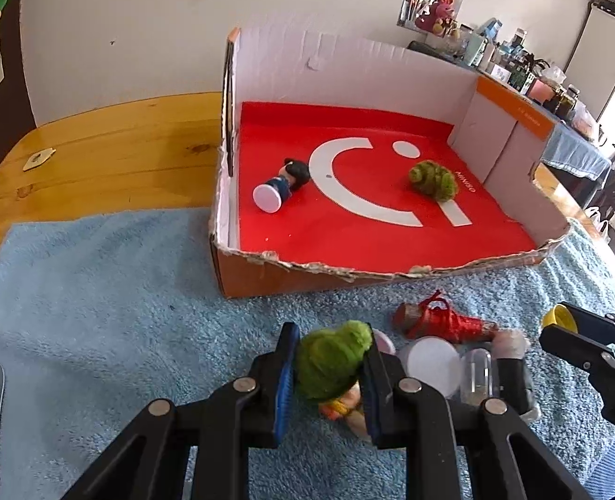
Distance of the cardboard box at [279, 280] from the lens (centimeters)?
13.8 cm.
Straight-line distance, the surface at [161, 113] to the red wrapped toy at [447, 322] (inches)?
15.0 in.
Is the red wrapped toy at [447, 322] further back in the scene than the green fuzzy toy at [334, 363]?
Yes.
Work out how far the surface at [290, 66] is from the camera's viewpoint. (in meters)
0.239 m.
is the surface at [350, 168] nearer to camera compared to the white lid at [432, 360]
No.
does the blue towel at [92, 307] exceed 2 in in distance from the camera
Yes.
